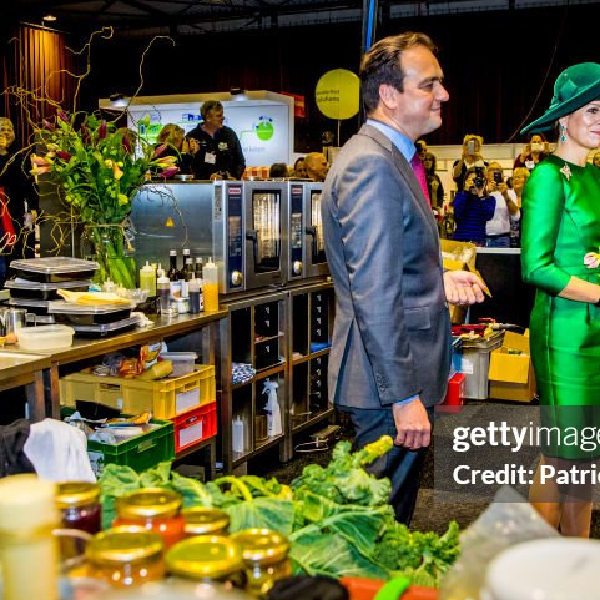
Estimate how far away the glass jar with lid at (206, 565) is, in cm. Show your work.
Edges: (165, 554), (244, 569)
Actual size ≈ 8.8 cm
Apparent size = √((244 − 165)² + (569 − 554)²) = 80 px
Focal length ≈ 800 px
Distance from the camera = focal length × actual size ÷ apparent size = 800 × 8.8 ÷ 80 = 88.0 cm
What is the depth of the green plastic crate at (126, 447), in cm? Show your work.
Edges: (87, 450), (174, 443)
Actual size ≈ 36.9 cm
Apparent size = √((174 − 87)² + (450 − 443)²) = 87 px
Distance from the camera = focal length × actual size ÷ apparent size = 800 × 36.9 ÷ 87 = 339.3 cm
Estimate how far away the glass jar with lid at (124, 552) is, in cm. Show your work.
Edges: (84, 556), (164, 556)
Actual size ≈ 8.4 cm
Apparent size = 164 − 84 = 80 px
Distance from the camera = focal length × actual size ÷ apparent size = 800 × 8.4 ÷ 80 = 84.0 cm
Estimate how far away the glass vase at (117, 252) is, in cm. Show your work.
Edges: (107, 224), (122, 288)
Actual size ≈ 32.4 cm
Apparent size = √((122 − 107)² + (288 − 224)²) = 66 px
Distance from the camera = focal length × actual size ÷ apparent size = 800 × 32.4 ÷ 66 = 392.7 cm
